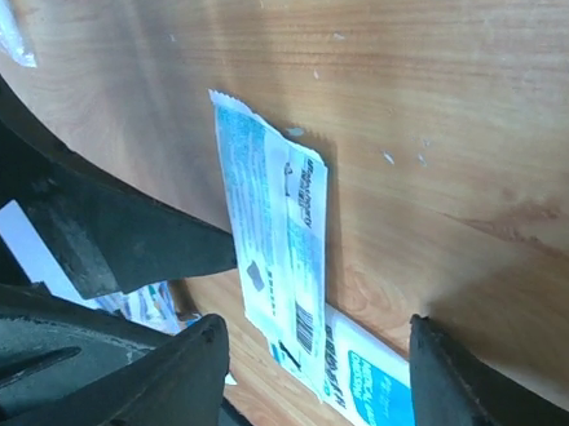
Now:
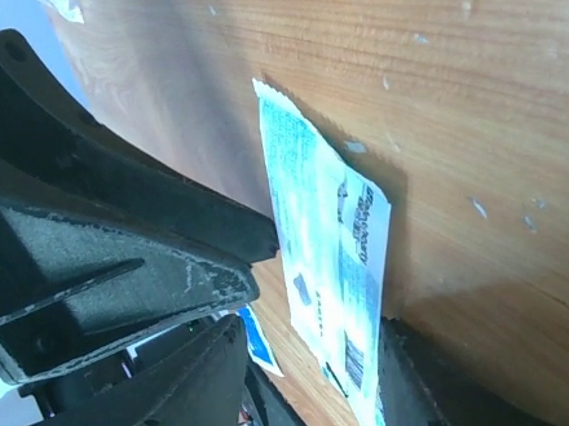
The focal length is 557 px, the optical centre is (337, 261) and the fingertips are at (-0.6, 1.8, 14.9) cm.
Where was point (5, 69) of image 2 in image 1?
out of view
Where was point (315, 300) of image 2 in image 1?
[267, 281]
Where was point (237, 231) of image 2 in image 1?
[202, 246]
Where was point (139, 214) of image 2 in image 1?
[107, 236]
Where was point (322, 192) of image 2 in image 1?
[271, 176]
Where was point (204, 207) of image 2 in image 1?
[173, 225]
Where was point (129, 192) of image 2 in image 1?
[102, 214]
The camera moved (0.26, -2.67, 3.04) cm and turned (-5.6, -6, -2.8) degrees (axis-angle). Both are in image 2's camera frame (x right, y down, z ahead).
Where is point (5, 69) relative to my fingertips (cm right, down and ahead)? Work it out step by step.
Same point in image 1: out of view, so can't triangulate
Depth by eye ≈ 17.7 cm
Right of the camera ≈ -10.7 cm
Down from the camera ≈ -6.2 cm
From the fingertips = (right, down, depth) - fingertips = (-10.7, -6.2, 17.7) - (-0.6, 1.8, 14.9) = (-10.1, -8.0, 2.8) cm
If I closed now, would that point be between the fingertips? no
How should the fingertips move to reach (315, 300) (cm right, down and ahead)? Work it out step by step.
Same point in image 1: (267, 281)
Lens distortion: small
Without the rotation = (267, 281) rotated by (5.6, 6, 2.8) degrees = (326, 225)
Disparity in y = 225 - 300 = -75 px
Pixels from centre = 225 - 261 = -36 px
Depth = (focal length * move down - pixels from centre * move ahead) / disparity = (557 * (-2.67) - (-36) * 3.04) / (-75) = (-1487.19 - (-109.44)) / (-75) = -1377.75 / (-75) = 18.4 cm
Right of the camera = (x - centre x) * depth / focal length = (315 - 337) * 18.4 / 557 = -0.7 cm
Down from the camera = (y - centre y) * depth / focal length = (300 - 261) * 18.4 / 557 = 1.3 cm
From the fingertips = (right, down, depth) - fingertips = (-0.7, 1.3, 18.4) - (-0.6, 1.8, 14.9) = (-0.1, -0.5, 3.5) cm
If I closed now, would that point be between the fingertips? no
